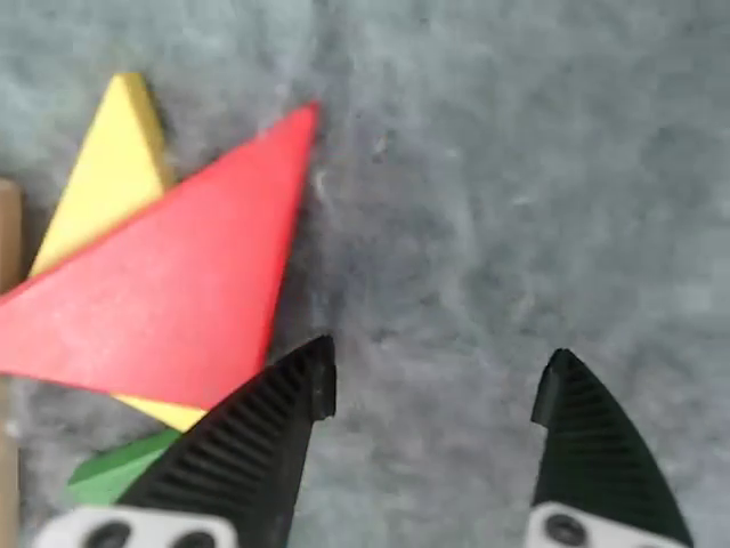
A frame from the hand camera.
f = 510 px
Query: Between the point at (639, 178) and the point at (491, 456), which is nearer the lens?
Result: the point at (639, 178)
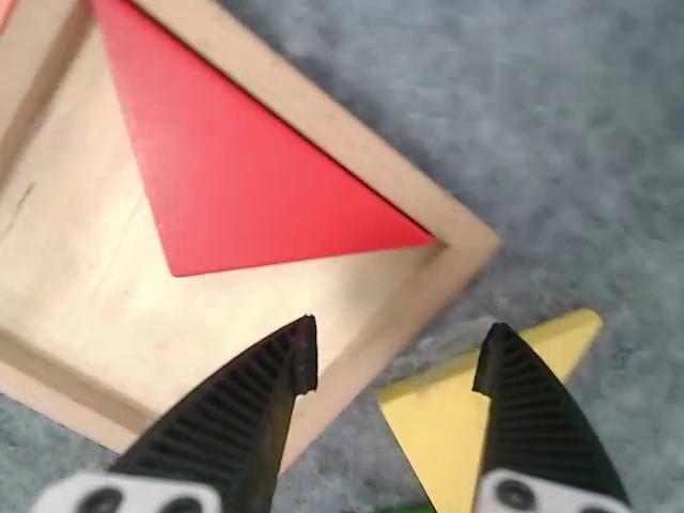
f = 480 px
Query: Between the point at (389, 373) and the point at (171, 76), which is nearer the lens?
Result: the point at (171, 76)
